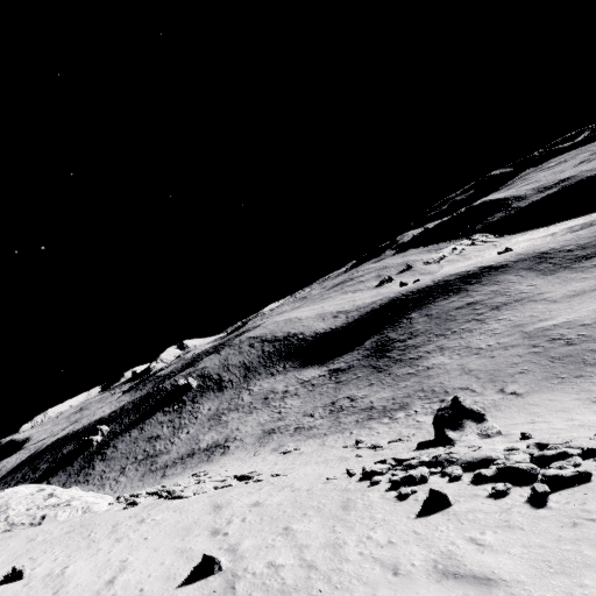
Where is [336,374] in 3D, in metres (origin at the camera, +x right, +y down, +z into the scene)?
(6.33, 12.57, 63.28)

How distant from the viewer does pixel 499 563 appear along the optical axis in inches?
323

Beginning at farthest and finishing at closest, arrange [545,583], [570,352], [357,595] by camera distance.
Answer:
[570,352] > [357,595] > [545,583]

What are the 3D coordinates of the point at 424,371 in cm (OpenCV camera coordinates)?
(1344, 785, 4122)

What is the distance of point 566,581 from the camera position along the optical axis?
7.25 meters

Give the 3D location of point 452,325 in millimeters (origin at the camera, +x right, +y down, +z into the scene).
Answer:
(21124, 3685, 52660)

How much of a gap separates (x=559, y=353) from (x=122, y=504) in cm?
3195

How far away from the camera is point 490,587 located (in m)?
7.58

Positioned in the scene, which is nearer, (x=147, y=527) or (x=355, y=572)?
(x=355, y=572)

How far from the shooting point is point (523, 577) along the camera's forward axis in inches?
300

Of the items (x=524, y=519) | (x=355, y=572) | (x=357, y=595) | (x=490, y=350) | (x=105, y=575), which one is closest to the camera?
(x=357, y=595)

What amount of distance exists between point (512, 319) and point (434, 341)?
965cm

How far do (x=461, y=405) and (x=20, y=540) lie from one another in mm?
23670

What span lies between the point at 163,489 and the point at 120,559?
1309cm

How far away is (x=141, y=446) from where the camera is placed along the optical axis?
72279 mm

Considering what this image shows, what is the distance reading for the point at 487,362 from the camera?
113ft

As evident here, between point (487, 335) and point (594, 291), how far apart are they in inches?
498

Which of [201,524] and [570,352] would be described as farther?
[570,352]

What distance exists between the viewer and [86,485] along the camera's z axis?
65.2 metres

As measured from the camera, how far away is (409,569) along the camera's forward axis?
8.72 metres

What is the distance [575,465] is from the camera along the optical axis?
12017mm

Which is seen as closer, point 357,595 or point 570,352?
point 357,595

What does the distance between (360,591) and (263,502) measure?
872 cm
